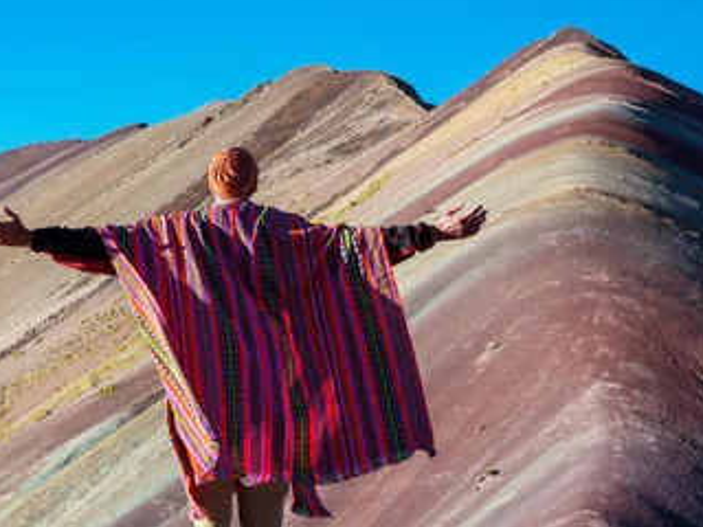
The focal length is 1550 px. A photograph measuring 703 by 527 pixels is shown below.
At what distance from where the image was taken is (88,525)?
676 inches

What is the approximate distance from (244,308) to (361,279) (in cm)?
50

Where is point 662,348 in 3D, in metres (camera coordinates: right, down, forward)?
(2.34, 0.64, 11.91)

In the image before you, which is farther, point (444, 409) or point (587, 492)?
point (444, 409)

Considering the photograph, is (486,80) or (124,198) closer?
(486,80)

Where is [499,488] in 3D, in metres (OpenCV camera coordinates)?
(1.03, 1.57, 10.94)

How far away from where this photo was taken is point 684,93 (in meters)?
29.6

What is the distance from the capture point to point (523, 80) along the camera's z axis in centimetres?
3162

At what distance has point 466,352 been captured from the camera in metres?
13.9

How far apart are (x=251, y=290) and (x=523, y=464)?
5.67 m

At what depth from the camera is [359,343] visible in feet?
19.5

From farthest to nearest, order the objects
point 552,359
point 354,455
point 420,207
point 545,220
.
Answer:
1. point 420,207
2. point 545,220
3. point 552,359
4. point 354,455

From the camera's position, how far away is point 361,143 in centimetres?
4446

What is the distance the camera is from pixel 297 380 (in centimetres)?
576

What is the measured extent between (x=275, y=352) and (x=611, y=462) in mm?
4725

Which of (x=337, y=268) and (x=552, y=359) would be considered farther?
(x=552, y=359)

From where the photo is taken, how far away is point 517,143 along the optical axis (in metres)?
21.4

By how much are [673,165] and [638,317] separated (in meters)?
7.47

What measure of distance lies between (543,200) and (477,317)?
241 centimetres

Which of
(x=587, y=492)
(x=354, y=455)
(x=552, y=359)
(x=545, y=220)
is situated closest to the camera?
(x=354, y=455)

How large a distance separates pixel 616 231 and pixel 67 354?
2113cm

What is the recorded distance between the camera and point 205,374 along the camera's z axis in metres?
5.57

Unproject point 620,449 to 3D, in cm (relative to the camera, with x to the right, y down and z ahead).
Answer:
(173, 119, 1014)
